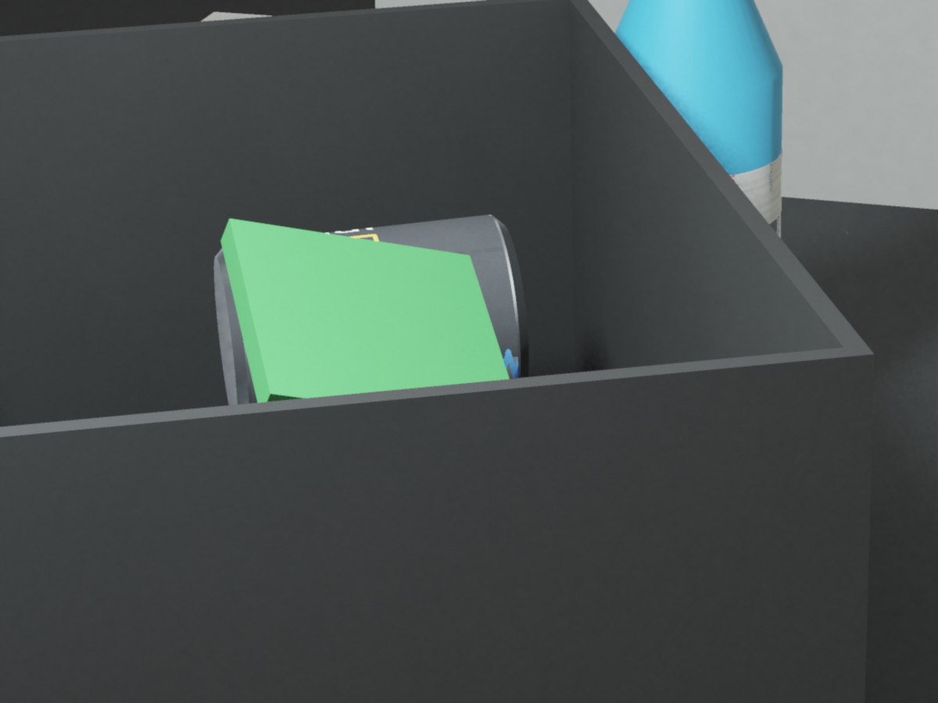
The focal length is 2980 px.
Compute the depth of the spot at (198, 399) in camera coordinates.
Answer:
It's roughly 1.26 meters from the lens.
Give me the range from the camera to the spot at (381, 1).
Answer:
2.56 meters or so.
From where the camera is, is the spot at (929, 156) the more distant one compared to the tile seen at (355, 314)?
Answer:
yes
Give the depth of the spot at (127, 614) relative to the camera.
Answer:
About 0.85 meters.
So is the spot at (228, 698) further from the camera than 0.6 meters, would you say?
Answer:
yes
